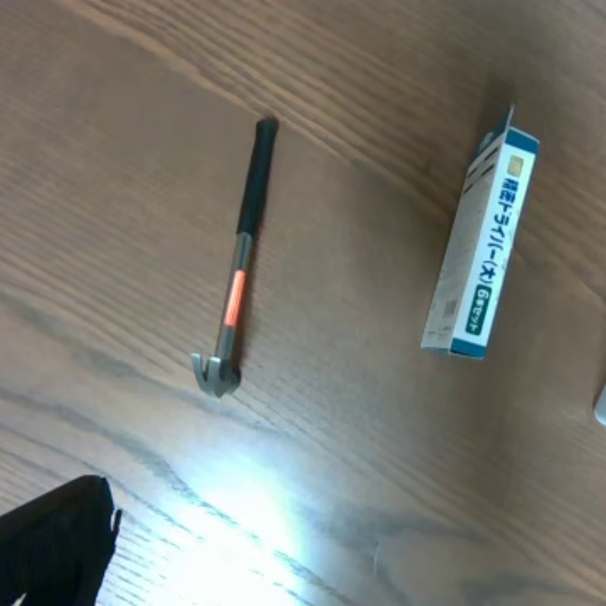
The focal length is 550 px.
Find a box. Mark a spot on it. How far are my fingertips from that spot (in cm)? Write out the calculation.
Where the fingertips would meet: at (380, 497), depth ~ 9.5 cm
Box: at (500, 170), depth ~ 31.3 cm
Forward = object depth - fingertip depth = 31.3 - 9.5 = 21.8 cm
Right of the fingertips ~ 6.6 cm
Down from the fingertips ~ -11.0 cm
Straight-line distance = sqrt(forward**2 + right**2 + down**2) = sqrt(21.8**2 + 6.6**2 + (-11.0)**2) = 25.3 cm
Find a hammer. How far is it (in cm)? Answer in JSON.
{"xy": [216, 371], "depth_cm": 30.9}
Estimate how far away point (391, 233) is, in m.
0.382
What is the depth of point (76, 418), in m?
0.351
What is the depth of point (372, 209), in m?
0.382
